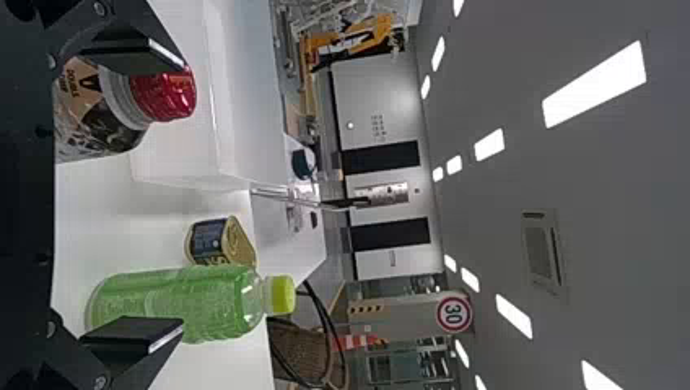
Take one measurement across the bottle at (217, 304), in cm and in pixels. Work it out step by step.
Physical size: about 15.3 cm
Opposite edges: (90, 304), (293, 304)
Apparent size = 293 - 90 = 203 px
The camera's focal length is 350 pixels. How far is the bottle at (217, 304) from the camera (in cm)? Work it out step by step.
Depth = focal length * physical size / apparent size = 350 * 15.3 / 203 = 26.4 cm
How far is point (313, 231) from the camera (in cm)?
159.7
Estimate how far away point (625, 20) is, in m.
2.25
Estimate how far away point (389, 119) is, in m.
7.95
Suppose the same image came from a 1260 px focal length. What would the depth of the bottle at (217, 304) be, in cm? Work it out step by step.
Depth = focal length * physical size / apparent size = 1260 * 15.3 / 203 = 95.0 cm
